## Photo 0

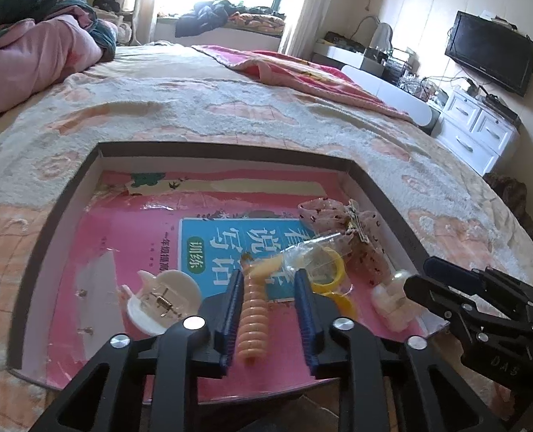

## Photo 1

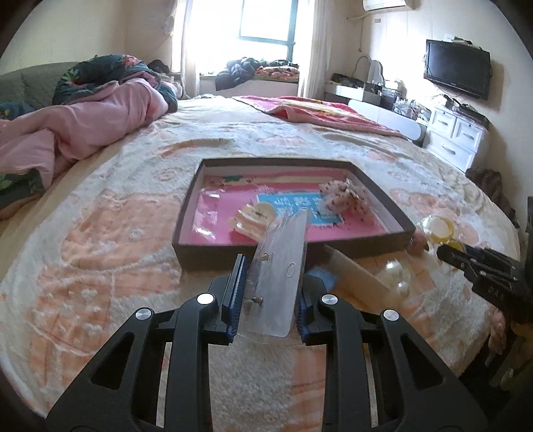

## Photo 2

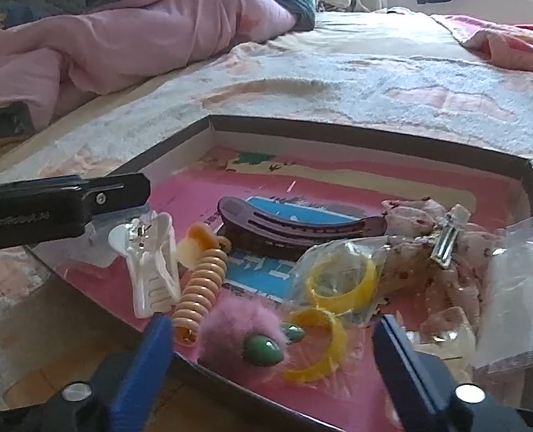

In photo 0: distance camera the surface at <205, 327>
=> 0.074 meters.
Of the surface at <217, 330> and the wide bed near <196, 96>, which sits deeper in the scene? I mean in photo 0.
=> The wide bed near <196, 96>.
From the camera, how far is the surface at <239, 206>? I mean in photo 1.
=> 0.305 meters.
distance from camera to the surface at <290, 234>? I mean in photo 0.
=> 0.216 meters.
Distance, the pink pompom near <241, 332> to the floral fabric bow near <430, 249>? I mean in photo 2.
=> 0.103 meters.
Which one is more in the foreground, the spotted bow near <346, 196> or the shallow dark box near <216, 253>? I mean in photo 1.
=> The shallow dark box.
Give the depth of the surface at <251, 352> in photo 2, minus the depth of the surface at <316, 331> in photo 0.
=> 0.052 meters.
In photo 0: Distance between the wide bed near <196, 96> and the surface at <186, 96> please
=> 0.021 meters.
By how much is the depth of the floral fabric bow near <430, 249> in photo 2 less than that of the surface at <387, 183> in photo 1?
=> 0.260 meters.
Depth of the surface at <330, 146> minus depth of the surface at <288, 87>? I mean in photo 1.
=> -1.936 meters.
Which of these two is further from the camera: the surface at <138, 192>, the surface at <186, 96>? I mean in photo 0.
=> The surface at <186, 96>.
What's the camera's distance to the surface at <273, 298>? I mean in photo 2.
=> 0.193 meters.
